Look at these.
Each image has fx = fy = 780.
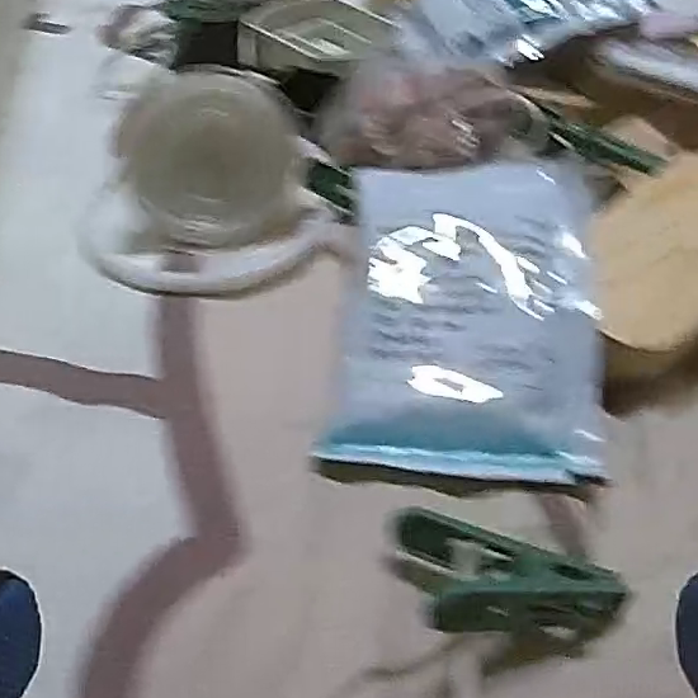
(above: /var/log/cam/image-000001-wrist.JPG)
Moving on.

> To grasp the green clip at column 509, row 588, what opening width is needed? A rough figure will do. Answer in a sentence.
It's about 2 cm across.
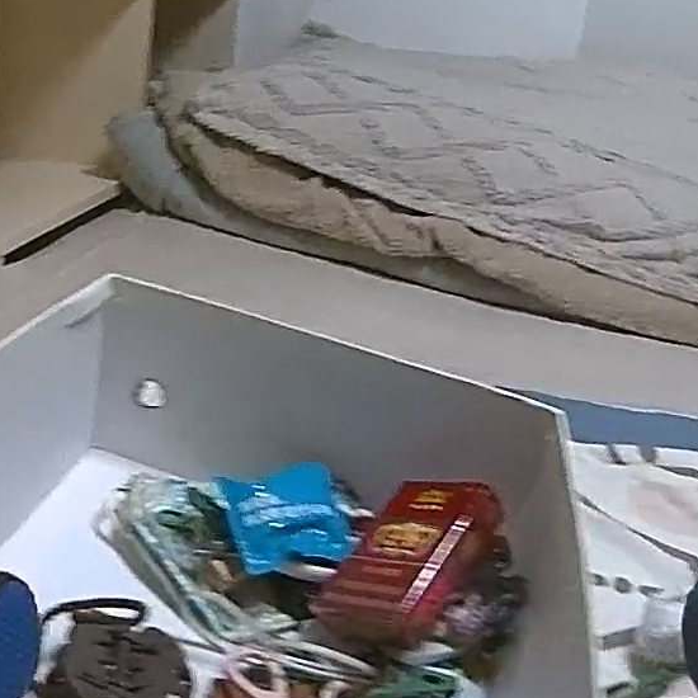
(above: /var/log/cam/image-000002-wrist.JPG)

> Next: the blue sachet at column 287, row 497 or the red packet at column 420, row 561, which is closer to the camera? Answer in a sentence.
The red packet is closer to the camera.
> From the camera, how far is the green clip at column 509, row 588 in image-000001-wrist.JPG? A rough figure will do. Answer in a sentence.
It's about 15 cm away.
